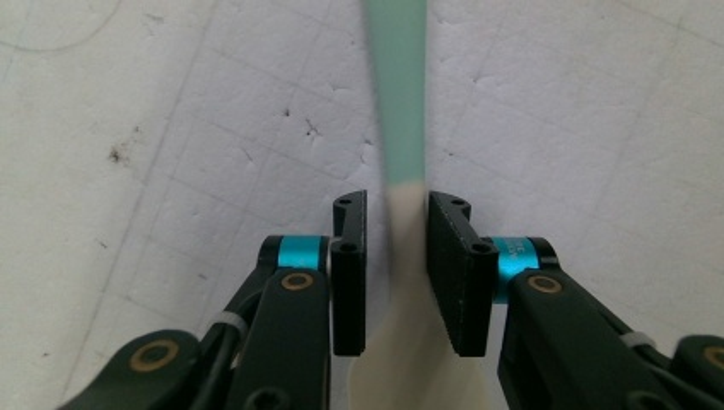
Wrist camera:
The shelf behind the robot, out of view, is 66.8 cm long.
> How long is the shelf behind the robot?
66.8 cm
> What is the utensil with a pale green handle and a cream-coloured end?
It is a spatula.
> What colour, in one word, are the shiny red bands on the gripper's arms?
Blue
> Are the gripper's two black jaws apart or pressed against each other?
The two jaws are apart.
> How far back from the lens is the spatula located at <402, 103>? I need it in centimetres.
10.8
